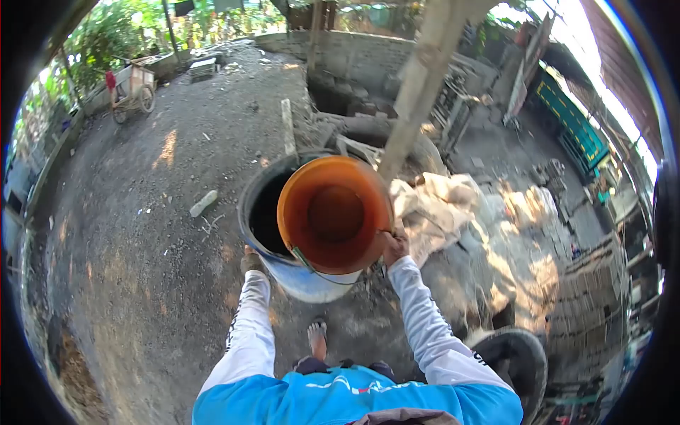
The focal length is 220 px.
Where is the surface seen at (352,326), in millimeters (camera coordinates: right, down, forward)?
(99, 723, 1274)

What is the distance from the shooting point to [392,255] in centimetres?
48.4

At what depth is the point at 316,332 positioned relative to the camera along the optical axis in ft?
3.847

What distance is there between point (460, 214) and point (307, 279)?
1305 millimetres

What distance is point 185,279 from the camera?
4.284ft

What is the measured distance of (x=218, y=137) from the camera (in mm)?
2018

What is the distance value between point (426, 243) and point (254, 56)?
4328 millimetres

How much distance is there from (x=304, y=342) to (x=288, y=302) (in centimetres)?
27.7

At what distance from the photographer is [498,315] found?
1900 millimetres

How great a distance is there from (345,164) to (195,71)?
4170 millimetres

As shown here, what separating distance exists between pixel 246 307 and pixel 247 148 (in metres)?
1.873

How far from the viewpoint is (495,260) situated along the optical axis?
2.180 meters

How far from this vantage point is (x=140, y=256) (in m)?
1.299

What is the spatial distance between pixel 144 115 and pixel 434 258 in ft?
13.085

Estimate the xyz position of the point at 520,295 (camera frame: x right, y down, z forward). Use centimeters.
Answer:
(245.6, 108.4, 199.7)

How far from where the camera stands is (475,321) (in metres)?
1.476

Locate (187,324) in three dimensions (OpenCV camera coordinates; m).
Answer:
(-1.066, 0.785, 1.129)

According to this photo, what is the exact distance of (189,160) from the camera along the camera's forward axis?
1822 millimetres
